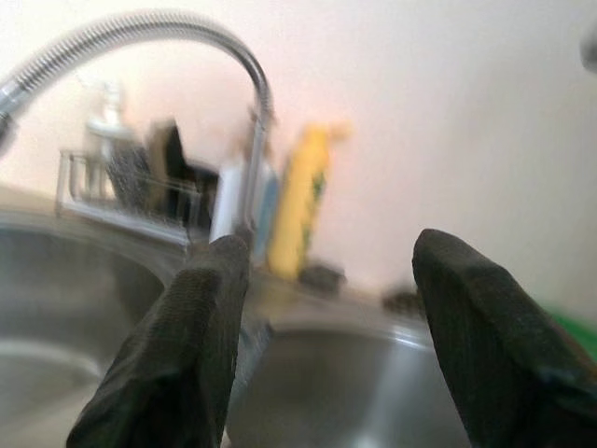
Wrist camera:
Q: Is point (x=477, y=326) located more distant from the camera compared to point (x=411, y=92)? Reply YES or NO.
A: NO
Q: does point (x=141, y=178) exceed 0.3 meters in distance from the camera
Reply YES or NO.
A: YES
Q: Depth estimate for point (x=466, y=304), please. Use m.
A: 0.069
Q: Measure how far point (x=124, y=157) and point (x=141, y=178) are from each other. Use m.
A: 0.043
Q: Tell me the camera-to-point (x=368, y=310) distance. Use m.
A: 0.456
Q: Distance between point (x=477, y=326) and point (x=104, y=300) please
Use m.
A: 0.500
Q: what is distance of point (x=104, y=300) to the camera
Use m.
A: 0.475
